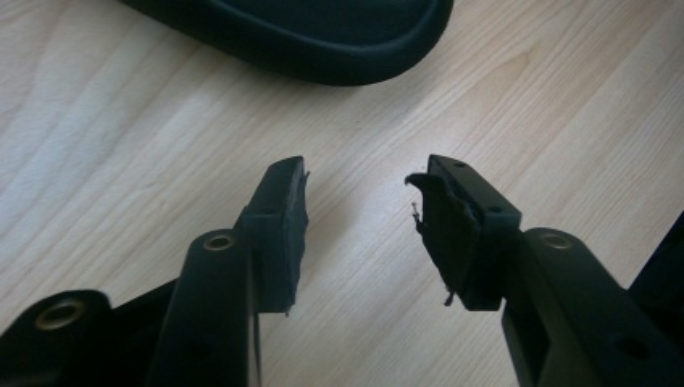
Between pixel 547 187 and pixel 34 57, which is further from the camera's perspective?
pixel 547 187

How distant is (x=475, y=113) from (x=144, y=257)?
0.148 metres

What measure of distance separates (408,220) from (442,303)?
0.130ft

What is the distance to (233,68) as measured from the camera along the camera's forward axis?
13.6 cm

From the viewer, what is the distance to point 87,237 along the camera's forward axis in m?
0.122

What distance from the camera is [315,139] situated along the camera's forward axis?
14.2 centimetres

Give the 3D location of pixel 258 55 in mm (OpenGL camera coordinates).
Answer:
(-26, 44, -110)

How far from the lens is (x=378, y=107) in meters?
0.149

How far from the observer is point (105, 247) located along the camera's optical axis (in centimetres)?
12.3

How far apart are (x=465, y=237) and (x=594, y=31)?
0.544 feet

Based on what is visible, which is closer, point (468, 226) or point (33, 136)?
point (468, 226)

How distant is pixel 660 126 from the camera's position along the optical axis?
184 mm

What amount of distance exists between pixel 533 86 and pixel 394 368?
144mm

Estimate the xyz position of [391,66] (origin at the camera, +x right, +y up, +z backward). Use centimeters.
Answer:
(1.7, 4.3, -11.9)

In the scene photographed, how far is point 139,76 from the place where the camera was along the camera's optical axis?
0.128 metres

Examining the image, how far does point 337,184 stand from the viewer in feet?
0.470

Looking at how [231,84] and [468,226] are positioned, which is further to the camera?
[231,84]
